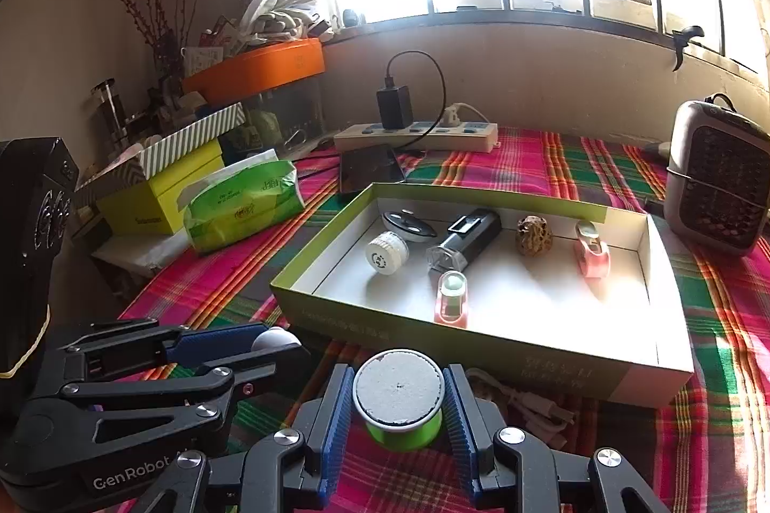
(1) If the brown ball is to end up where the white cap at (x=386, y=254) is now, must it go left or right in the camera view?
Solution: left
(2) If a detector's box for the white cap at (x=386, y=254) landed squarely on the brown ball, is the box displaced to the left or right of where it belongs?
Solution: right
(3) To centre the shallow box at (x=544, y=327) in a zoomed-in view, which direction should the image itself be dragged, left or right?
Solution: left
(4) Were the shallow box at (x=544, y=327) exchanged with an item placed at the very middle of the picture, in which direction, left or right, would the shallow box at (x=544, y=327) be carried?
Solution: left
